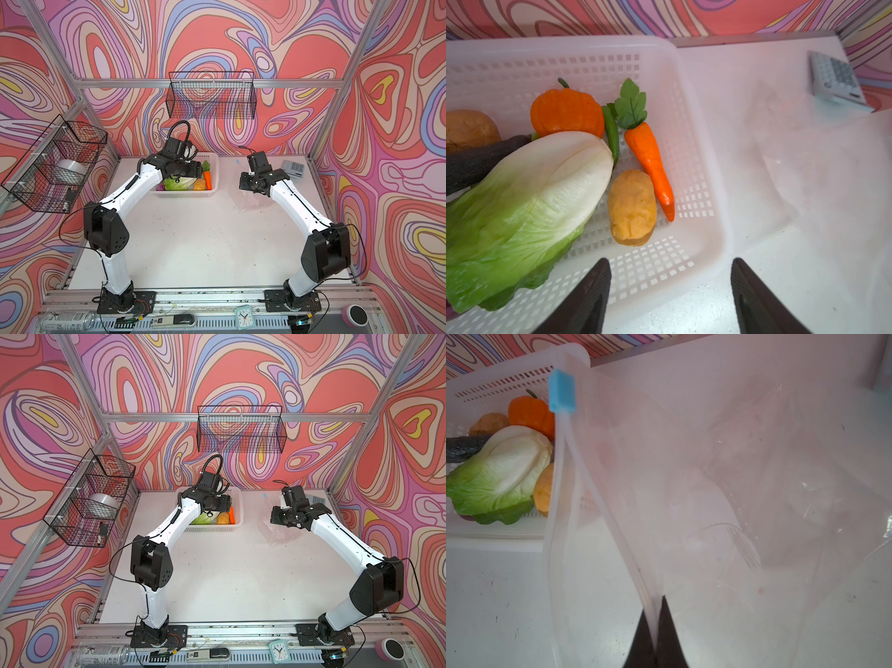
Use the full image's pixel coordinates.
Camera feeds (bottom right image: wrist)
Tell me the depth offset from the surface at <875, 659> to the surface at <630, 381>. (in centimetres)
13

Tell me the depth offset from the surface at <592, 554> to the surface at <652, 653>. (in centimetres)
-25

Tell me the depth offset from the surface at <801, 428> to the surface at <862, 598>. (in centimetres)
-4

